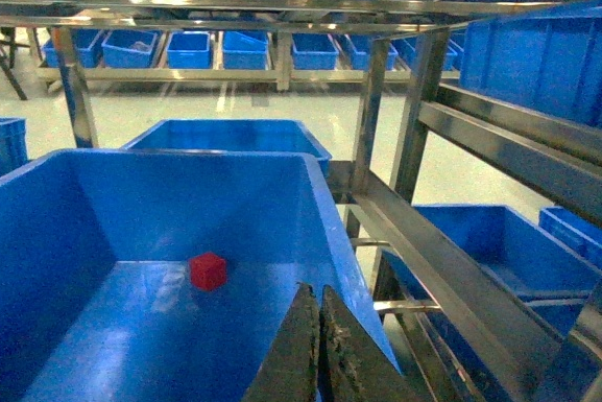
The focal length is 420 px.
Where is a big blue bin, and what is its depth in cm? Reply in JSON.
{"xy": [243, 136], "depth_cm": 98.5}
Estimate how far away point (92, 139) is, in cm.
94.9
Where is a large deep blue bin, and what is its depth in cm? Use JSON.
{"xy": [76, 335], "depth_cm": 46.6}
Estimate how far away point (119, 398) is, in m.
0.392
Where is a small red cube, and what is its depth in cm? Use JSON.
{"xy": [207, 267], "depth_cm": 54.6}
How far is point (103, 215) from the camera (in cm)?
59.7
